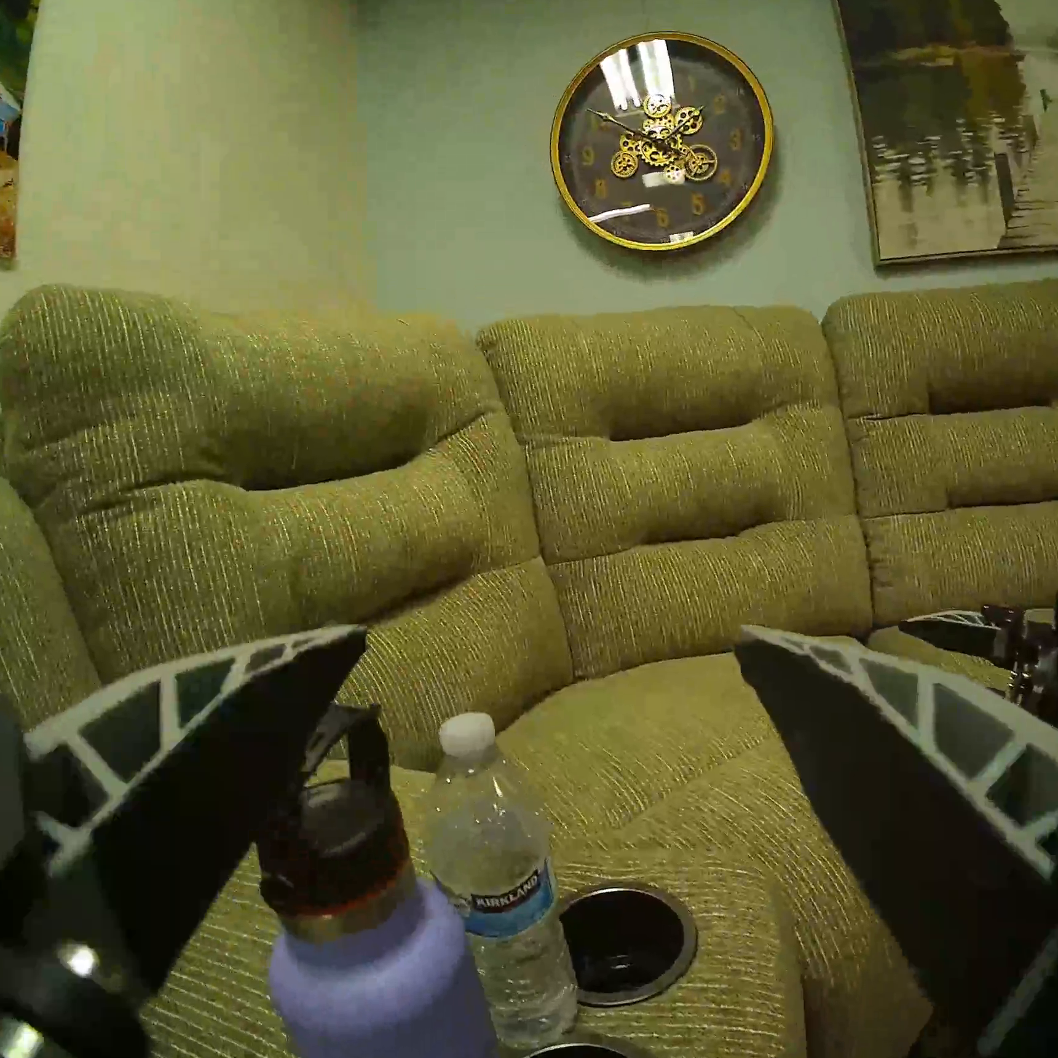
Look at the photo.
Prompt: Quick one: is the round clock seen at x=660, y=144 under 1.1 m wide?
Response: Yes

